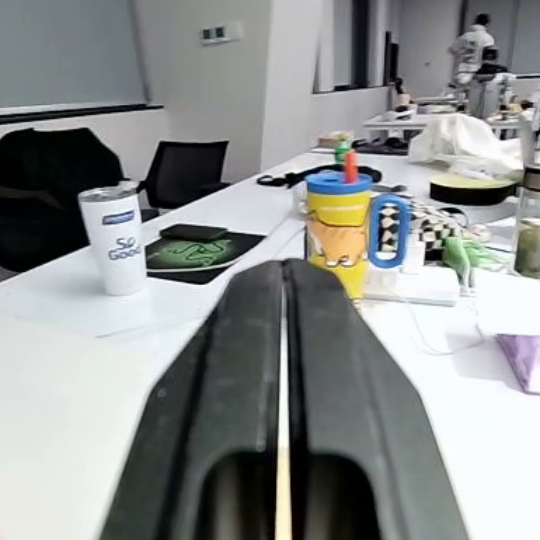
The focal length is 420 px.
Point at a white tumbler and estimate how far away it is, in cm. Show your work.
Location: (111, 209)
Edge pixels: (106, 188), (130, 294)
Span in the image = √((130 - 106)² + (294 - 188)²) = 109 px
Real span ≈ 17.8 cm
Distance from the camera = focal length · real span / span in the image = 420 · 17.8 / 109 = 68.6 cm
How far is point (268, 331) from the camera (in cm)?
7.0
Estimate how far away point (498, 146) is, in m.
1.430
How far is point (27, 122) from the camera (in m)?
1.909
